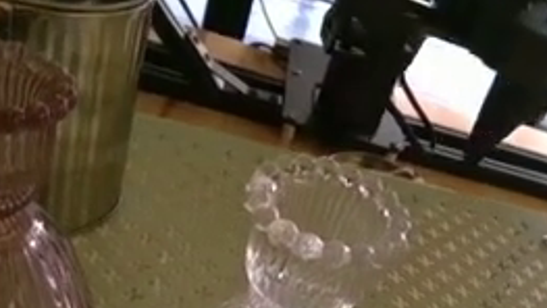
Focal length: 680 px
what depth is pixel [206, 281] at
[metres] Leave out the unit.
0.260
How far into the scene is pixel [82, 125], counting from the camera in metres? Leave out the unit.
0.235
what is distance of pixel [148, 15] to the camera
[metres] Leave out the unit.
0.236
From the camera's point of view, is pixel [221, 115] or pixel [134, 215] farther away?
pixel [221, 115]
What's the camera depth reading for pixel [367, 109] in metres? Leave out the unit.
0.671
